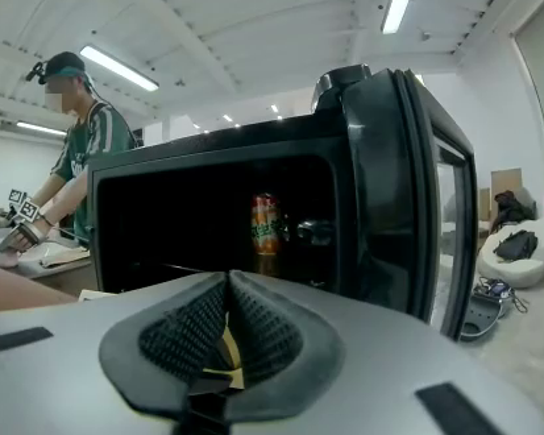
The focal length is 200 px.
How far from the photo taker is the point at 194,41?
1645 millimetres

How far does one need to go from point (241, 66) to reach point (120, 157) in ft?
10.338

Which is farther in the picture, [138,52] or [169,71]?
[169,71]

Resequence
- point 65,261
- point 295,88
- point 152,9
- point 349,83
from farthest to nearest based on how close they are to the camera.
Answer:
point 295,88 > point 152,9 > point 65,261 > point 349,83

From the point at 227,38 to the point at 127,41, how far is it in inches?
51.33

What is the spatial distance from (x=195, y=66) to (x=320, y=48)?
1890mm

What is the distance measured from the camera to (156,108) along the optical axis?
3.240m

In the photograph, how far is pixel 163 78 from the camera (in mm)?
2344

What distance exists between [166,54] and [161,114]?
1.708 m

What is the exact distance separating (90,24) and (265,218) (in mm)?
2829

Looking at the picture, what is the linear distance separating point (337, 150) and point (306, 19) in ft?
8.863

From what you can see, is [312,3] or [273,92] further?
[273,92]

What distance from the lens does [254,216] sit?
1.200 ft

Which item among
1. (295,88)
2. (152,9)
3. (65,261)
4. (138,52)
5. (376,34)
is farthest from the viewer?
(295,88)

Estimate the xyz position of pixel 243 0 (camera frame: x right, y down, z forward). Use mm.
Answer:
(-167, -2159, 1276)

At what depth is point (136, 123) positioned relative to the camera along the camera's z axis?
3346 mm

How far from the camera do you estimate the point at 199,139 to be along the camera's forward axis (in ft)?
0.596

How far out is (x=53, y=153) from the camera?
9.075ft

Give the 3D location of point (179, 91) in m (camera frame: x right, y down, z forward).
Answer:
(-1.611, -2.251, 2.848)

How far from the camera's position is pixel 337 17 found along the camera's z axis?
165.6cm

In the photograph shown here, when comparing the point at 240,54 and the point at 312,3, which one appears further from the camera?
the point at 240,54

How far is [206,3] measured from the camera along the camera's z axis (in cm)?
120.7

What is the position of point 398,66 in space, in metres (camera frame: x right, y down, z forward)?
(2.178, -2.228, 2.471)
